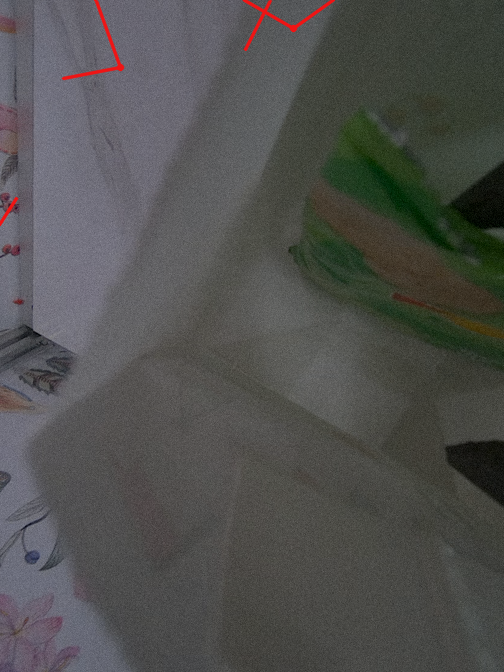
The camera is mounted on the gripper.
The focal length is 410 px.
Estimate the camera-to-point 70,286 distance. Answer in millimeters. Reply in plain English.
It's 471 millimetres away.
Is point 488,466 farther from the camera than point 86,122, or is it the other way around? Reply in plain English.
Point 86,122.
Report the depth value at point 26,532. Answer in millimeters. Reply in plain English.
Roughly 394 millimetres.
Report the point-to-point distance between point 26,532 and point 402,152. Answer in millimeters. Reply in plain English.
Just about 453 millimetres.
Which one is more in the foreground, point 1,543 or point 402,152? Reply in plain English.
Looks like point 402,152.
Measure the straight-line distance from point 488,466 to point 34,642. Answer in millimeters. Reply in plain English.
That's roughly 400 millimetres.
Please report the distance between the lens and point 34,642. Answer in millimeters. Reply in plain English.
Around 330 millimetres.
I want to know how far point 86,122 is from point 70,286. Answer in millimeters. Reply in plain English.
It comes to 180 millimetres.
